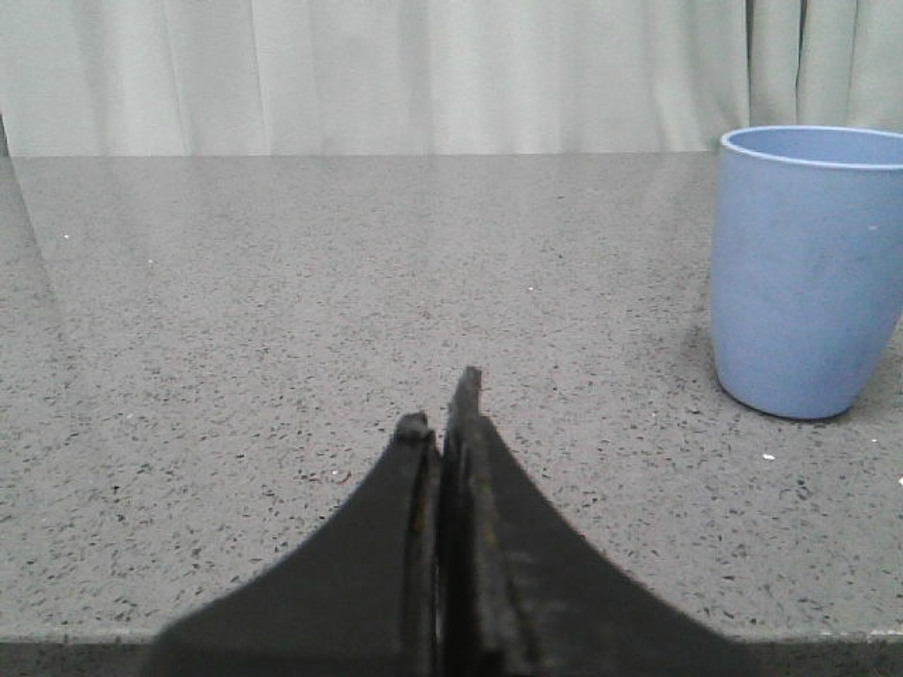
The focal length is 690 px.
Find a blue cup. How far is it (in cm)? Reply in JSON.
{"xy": [807, 239], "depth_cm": 24.3}
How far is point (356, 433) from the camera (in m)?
0.274
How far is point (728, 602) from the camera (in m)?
0.196
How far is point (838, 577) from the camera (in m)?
0.204
